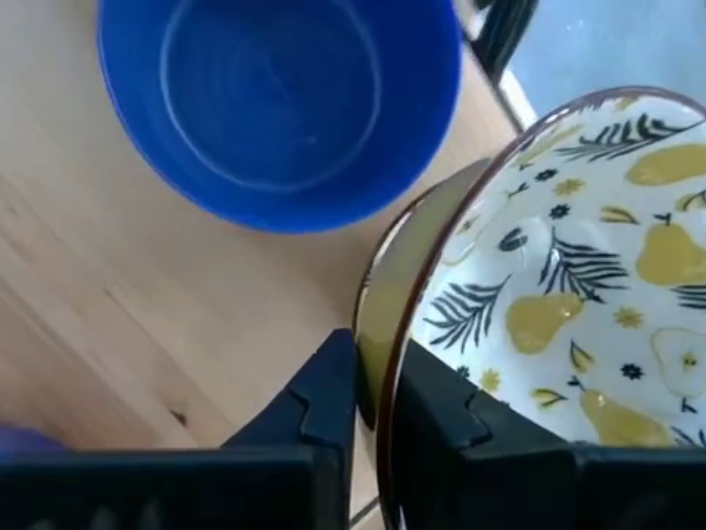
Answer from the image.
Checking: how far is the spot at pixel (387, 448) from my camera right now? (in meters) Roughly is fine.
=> Depth: 0.08 m.
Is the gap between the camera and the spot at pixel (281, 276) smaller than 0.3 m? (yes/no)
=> Yes
